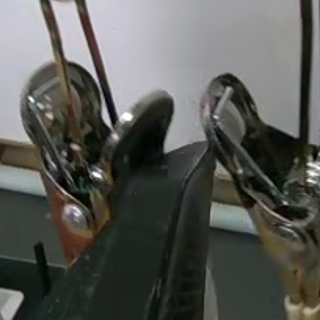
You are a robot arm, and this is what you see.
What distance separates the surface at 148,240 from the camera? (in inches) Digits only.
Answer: 2.9
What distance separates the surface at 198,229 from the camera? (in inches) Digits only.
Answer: 3.6
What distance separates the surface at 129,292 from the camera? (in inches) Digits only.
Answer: 2.7
